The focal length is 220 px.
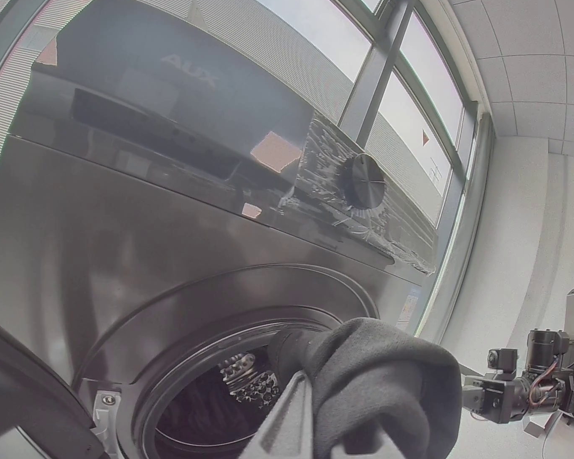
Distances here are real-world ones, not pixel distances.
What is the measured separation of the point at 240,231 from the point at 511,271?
2.660 m

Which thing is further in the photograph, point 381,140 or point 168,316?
point 381,140

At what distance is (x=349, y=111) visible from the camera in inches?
39.20

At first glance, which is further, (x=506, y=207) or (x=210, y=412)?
(x=506, y=207)

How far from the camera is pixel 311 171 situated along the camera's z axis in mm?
186

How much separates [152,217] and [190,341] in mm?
108

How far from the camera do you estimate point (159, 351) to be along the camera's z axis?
15.2 centimetres

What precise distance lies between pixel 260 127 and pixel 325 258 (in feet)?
0.445

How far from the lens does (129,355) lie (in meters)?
0.138

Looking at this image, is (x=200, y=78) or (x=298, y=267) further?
(x=298, y=267)

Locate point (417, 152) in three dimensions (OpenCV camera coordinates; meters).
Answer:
(0.940, -0.597, 1.417)

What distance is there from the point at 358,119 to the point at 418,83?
0.812 meters

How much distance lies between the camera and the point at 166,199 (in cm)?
13.8

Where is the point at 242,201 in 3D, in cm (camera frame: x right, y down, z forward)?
(-3.3, -2.1, 16.3)

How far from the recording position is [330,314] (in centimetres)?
25.0

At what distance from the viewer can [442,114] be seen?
154.5 cm

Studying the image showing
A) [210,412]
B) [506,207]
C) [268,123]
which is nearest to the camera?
[268,123]

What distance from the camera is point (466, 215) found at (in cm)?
180.8

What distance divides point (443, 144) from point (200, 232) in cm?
218.0

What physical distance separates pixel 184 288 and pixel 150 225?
52 mm

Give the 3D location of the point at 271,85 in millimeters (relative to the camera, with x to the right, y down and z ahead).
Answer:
(-15, -118, 165)

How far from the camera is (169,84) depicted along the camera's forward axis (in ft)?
0.396

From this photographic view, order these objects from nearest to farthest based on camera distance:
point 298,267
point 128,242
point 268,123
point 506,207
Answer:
point 128,242
point 268,123
point 298,267
point 506,207
